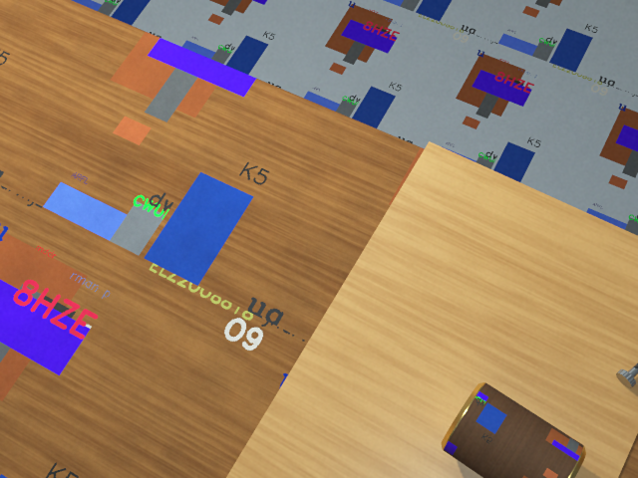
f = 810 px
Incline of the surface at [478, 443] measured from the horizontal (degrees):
34
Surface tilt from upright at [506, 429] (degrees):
85
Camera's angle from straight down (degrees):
24
